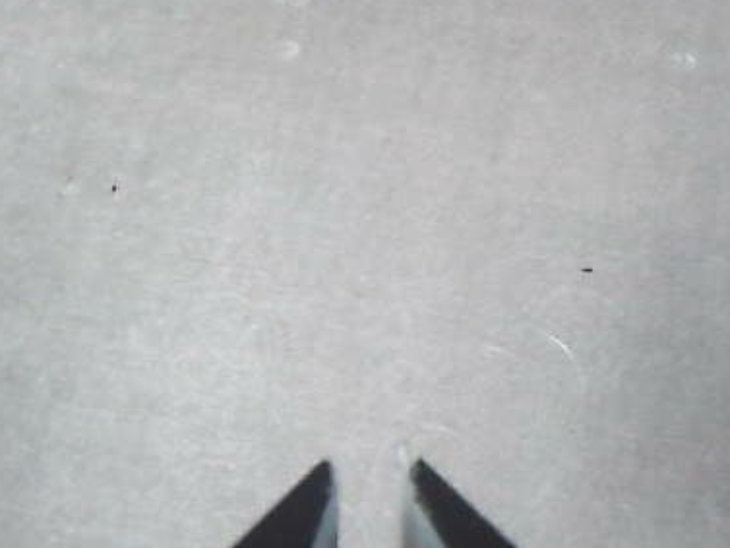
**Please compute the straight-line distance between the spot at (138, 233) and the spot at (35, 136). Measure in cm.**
8.3 centimeters

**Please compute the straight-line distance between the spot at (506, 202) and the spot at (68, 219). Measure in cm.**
22.5 centimeters

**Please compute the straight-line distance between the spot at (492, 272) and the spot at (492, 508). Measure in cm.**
11.9 centimeters

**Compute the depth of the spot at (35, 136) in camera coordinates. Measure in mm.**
471 millimeters

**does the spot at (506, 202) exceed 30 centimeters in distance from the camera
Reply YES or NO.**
YES

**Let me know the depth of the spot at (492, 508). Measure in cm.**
38.4 centimeters

